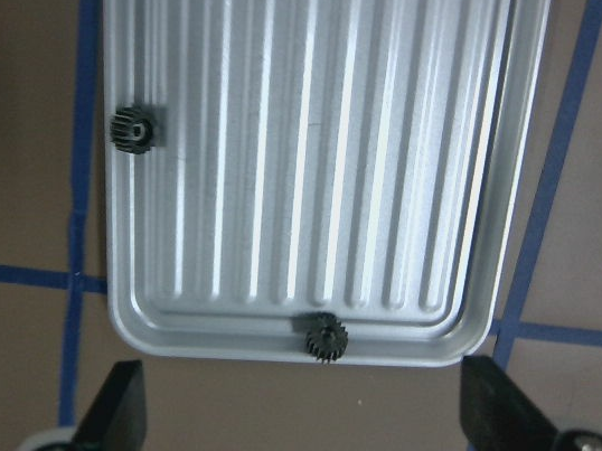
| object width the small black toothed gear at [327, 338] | 21 mm |
